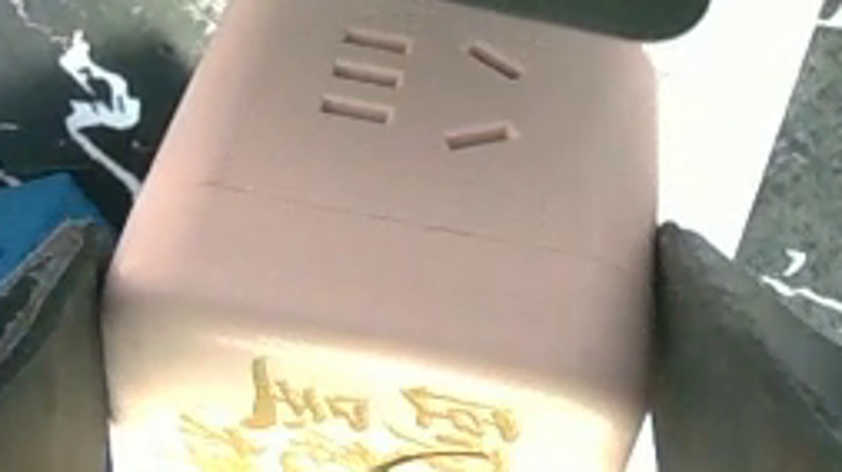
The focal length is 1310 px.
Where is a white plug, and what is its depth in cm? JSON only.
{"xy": [384, 267], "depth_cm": 12.8}
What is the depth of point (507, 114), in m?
0.14
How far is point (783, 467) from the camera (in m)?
0.09
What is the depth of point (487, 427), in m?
0.13
